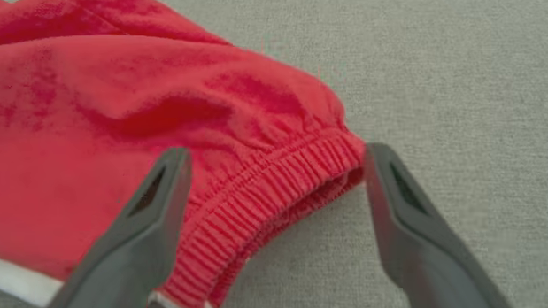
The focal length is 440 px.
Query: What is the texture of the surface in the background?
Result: It has a fine, woven-looking texture.
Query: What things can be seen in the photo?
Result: Red fabric item, grey surface, two gripper fingers
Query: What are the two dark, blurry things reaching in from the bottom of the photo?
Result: Gripper fingers
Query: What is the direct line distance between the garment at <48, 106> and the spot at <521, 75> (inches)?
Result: The distance of the garment at <48, 106> from the spot at <521, 75> is about 10.1 inches.
